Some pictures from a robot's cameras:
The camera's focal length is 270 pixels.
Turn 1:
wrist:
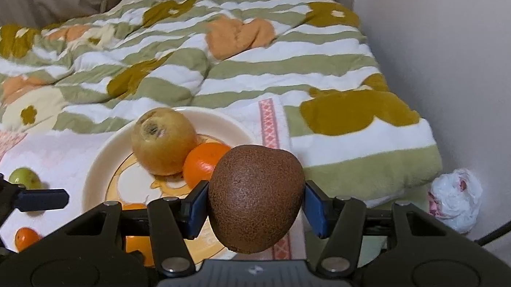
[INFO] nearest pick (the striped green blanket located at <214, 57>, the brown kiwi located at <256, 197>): the brown kiwi
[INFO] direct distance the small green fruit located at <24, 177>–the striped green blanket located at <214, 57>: 601 mm
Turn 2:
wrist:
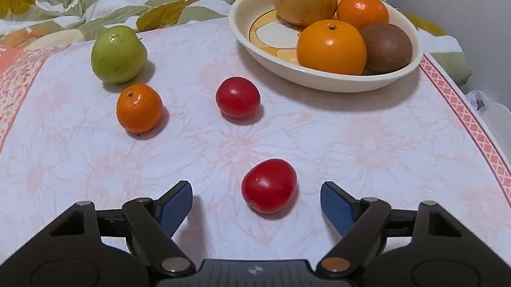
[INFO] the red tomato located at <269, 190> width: 33 mm
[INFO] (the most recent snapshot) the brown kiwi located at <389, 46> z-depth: 205 mm
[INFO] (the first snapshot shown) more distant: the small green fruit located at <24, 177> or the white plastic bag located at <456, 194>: the white plastic bag
